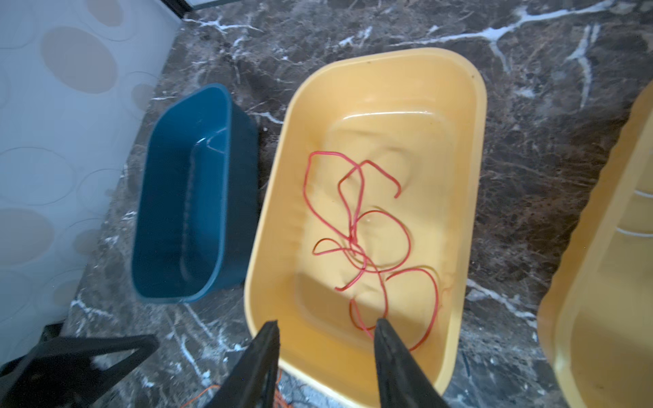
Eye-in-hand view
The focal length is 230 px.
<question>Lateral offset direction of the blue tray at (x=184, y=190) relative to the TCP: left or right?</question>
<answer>left</answer>
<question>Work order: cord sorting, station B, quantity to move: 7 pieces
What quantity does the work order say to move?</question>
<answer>The work order says to move 7 pieces.</answer>
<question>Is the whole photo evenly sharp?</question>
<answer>No, the picture is somewhat soft, and the gripper and the edges of the scene look blurry.</answer>
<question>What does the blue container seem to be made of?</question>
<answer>Plastic, by the look of it</answer>
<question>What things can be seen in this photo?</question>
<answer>Plastic bins, pinkish-red cords, a dark gripper, a marbled surface, a patterned pale covering</answer>
